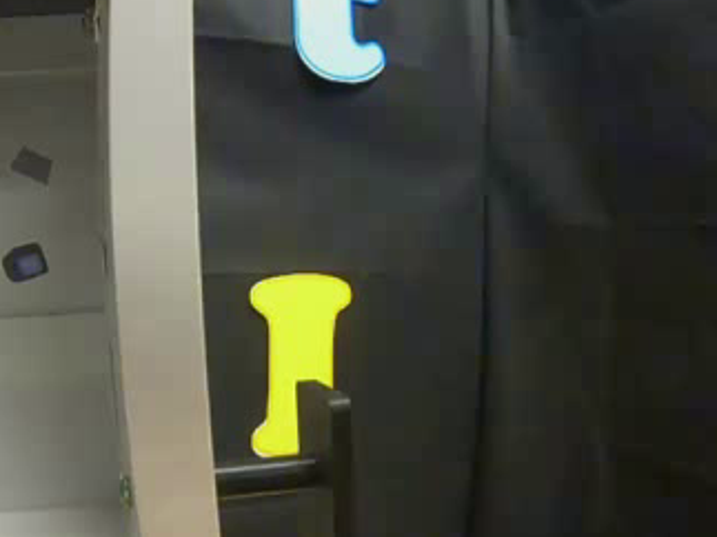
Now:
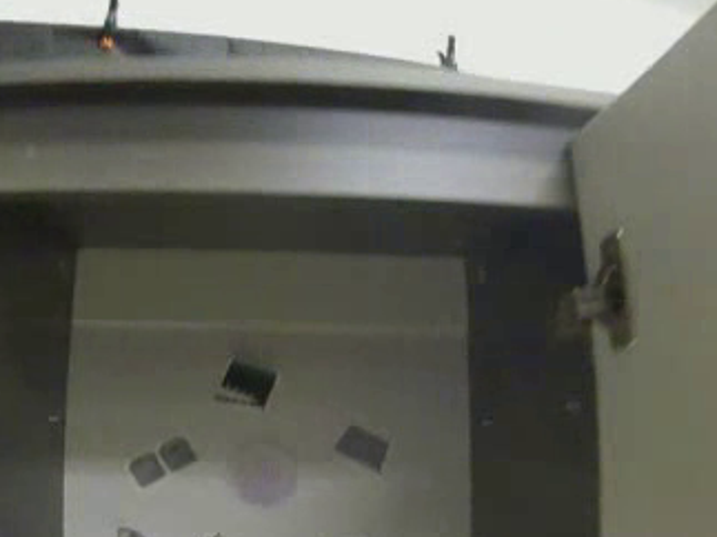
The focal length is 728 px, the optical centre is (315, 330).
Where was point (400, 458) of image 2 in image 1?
[62, 172]
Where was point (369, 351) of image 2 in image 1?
[33, 94]
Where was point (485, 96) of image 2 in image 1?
out of view
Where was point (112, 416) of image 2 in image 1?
out of view
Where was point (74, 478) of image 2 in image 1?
out of view
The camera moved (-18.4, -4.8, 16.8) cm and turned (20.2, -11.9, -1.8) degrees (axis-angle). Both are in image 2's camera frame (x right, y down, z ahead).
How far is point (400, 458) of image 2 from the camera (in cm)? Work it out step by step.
Same point in image 1: (62, 172)
Lens distortion: too large to triangulate
Estimated depth ≈ 61.4 cm
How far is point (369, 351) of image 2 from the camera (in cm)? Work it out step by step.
Same point in image 1: (33, 94)
Lens distortion: too large to triangulate
Estimated depth ≈ 63.4 cm
